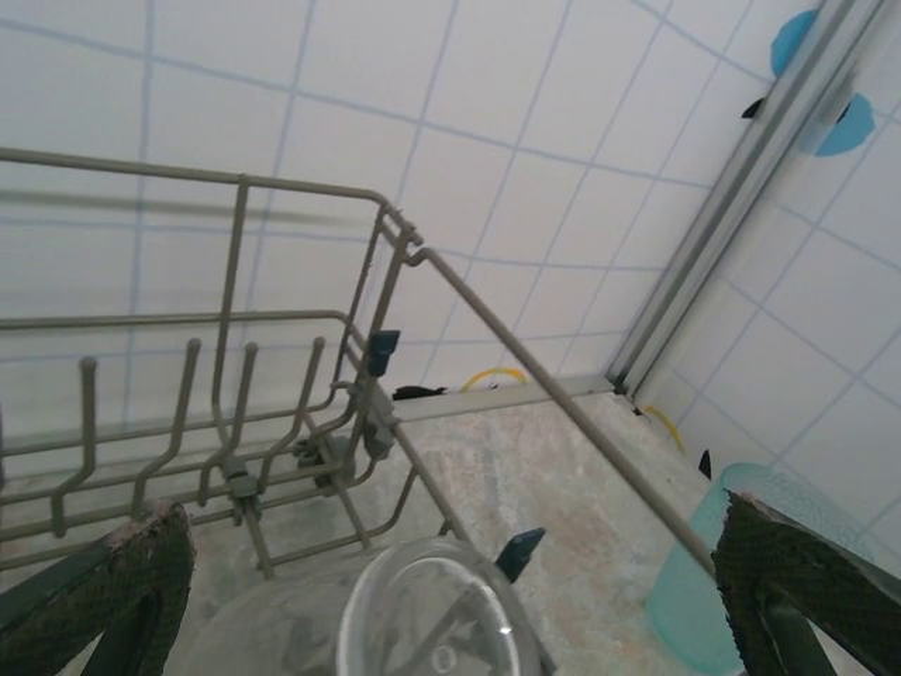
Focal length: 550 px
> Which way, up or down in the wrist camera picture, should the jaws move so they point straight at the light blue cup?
Should be down.
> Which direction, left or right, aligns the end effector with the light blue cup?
For the light blue cup, it's right.
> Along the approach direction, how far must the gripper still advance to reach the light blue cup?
About 12.0 centimeters along the axis.
